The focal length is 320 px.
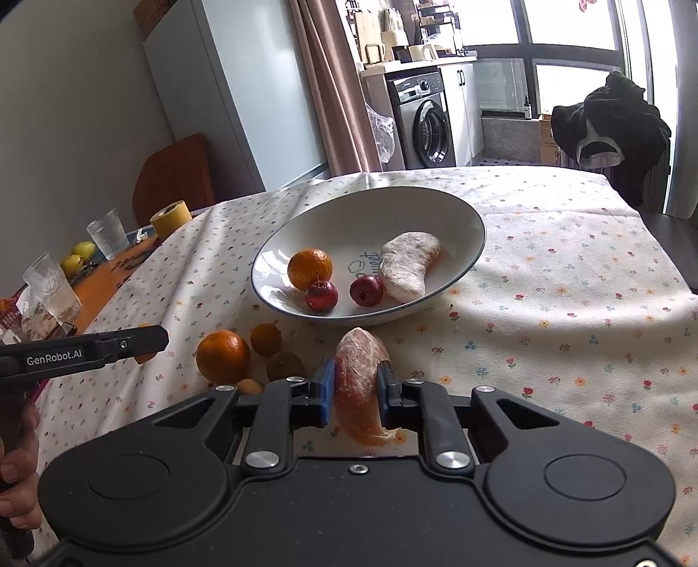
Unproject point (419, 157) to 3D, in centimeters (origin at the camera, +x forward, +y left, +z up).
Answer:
(170.7, -34.3, 73.3)

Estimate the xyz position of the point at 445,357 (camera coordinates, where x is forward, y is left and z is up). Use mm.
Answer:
(208, -58, -46)

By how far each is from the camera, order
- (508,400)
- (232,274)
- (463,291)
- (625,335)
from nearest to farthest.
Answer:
(508,400) → (625,335) → (463,291) → (232,274)

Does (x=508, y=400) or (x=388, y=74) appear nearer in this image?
(x=508, y=400)

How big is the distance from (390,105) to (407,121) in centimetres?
15.1

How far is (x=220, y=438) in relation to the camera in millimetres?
70

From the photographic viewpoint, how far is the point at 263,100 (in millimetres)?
935

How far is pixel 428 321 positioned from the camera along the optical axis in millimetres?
236

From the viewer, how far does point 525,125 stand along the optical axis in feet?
6.896

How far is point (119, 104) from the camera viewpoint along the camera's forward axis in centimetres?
91.8

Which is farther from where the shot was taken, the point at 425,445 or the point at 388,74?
the point at 388,74

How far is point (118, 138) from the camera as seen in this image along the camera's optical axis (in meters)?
0.972

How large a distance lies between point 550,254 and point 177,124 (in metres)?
1.409

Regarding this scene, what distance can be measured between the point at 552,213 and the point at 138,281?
0.567 metres

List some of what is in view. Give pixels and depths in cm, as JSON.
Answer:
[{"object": "pomelo segment", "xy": [357, 384], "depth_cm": 12.1}]

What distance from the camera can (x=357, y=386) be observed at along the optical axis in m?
0.120

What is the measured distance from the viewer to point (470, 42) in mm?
2024

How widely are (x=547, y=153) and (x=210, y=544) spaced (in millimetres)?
2540
